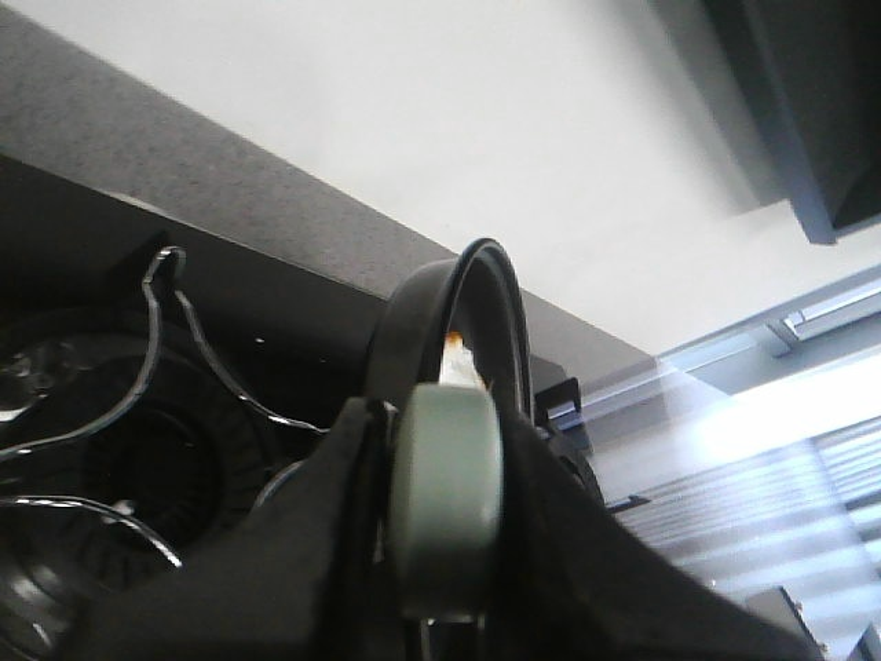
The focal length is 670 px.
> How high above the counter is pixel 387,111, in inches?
3.6 inches
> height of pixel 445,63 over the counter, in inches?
5.9 inches
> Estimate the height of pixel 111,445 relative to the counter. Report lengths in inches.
1.6 inches
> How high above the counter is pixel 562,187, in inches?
5.4 inches
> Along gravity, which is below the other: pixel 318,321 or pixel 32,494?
Pixel 318,321
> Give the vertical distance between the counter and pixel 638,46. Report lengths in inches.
10.3 inches
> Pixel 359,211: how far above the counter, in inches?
0.0 inches
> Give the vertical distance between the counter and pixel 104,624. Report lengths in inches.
10.1 inches
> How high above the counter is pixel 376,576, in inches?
9.5 inches
